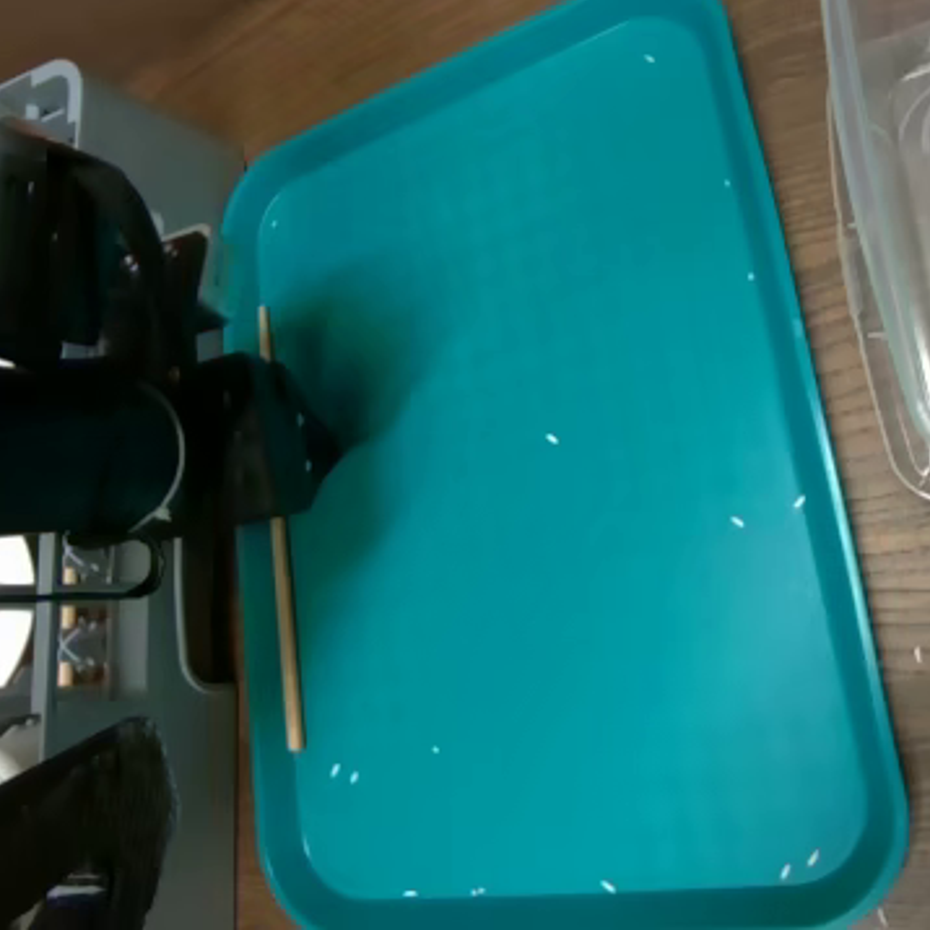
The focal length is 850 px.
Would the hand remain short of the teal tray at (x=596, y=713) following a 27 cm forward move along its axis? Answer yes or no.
No

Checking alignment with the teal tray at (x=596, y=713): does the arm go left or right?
Right

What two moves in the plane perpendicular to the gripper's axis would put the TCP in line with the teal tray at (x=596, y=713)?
1.0 cm to the right, then 17.6 cm down

